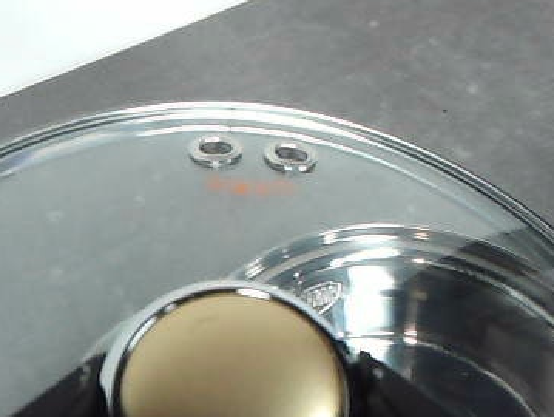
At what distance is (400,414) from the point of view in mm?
103

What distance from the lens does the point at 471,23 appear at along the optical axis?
30.38 inches

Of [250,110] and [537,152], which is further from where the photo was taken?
[537,152]

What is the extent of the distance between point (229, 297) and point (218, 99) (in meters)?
0.64

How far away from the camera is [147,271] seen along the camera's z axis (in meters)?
0.17

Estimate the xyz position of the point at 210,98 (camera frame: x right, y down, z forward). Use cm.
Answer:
(-7.0, -11.6, 73.9)

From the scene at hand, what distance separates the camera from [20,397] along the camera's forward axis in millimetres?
147

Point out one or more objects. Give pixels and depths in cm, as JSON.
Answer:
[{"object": "lid", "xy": [36, 264], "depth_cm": 16.3}]

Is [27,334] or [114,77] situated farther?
[114,77]

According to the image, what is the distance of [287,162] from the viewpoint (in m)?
0.19

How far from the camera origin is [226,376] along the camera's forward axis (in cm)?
10.8

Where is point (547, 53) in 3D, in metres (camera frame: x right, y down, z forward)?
(0.267, -0.153, 0.724)

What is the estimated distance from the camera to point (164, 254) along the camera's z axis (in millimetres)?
168

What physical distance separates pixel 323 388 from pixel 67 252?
0.08 m

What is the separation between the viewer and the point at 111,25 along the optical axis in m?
0.76

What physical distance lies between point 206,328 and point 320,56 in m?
0.68

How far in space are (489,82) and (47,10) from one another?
1.476ft

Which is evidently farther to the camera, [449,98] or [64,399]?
[449,98]
